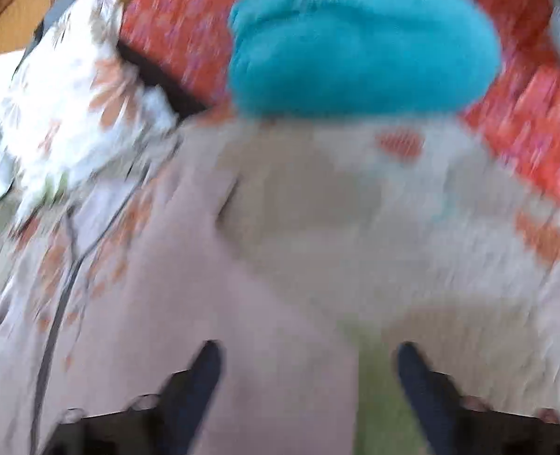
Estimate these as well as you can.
The Euclidean distance from the surface at (62, 273) to the surface at (186, 196) measures 0.200 meters.
The scene depth at the surface at (358, 186) is 0.268 meters.
In camera coordinates, the surface at (186, 196) has a depth of 0.323 meters.
The depth of the surface at (316, 291) is 0.198 meters.
Taking depth into account, the surface at (358, 186) and the surface at (363, 245) are 0.074 meters apart.
